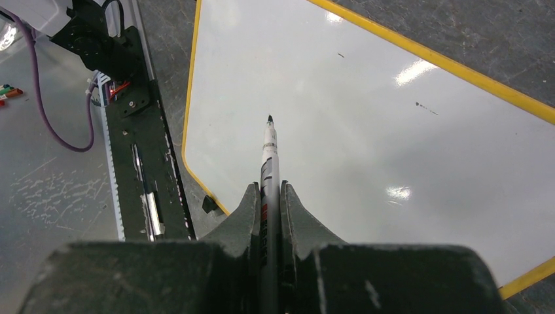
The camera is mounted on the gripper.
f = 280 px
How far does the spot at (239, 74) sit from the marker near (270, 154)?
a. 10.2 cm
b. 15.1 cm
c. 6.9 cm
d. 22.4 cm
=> b.
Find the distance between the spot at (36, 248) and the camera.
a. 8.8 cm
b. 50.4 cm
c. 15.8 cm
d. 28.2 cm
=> b.
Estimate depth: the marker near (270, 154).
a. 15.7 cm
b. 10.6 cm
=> a.
